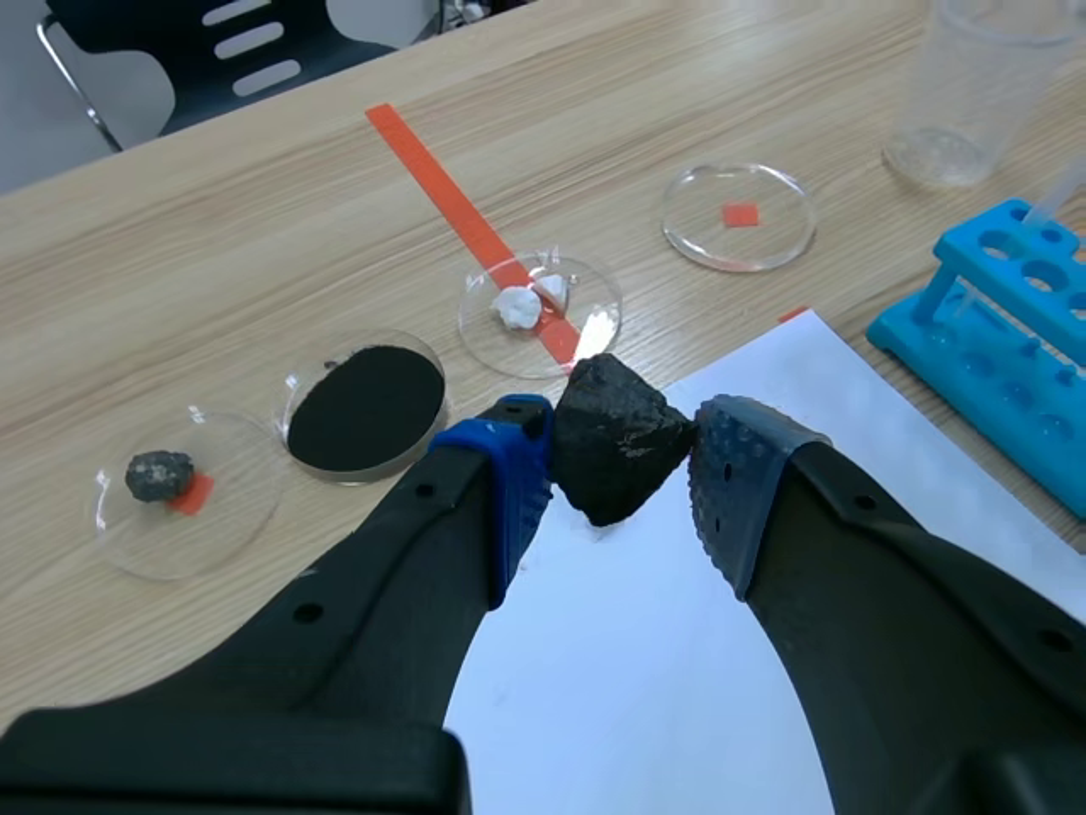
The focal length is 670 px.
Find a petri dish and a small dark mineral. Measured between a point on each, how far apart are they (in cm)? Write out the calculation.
Petri dish: at (699, 224), depth ≈ 40.6 cm
Small dark mineral: at (620, 440), depth ≈ 12.6 cm
Gap across the image ≈ 14.6 cm
Depth gap = 40.6 - 12.6 = 28.0 cm
Distance = sqrt(gap across the image^2 + depth gap^2) = sqrt(14.6^2 + 28.0^2) = 31.6 cm
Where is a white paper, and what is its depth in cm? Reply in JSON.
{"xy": [623, 688], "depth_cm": 26.5}
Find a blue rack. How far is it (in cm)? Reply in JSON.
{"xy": [990, 364], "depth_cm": 32.4}
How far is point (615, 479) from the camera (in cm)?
13.1
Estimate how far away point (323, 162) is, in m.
0.46
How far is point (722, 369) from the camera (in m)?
0.35
